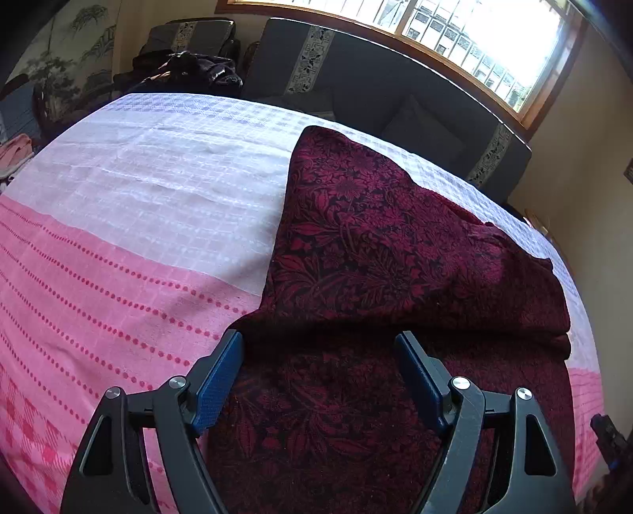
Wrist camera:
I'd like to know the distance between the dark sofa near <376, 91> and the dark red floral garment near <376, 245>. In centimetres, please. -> 105.1 centimeters
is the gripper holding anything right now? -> No, the jaws are open with nothing gripped between them.
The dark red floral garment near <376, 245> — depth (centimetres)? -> 13.6 centimeters
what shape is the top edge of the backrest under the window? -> It looks like a long, gently curved arc, though the wide lens may be bending it.
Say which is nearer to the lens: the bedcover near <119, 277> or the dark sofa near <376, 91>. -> the bedcover
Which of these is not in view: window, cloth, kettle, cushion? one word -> Kettle
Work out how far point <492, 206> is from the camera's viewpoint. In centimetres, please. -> 40.4 centimeters
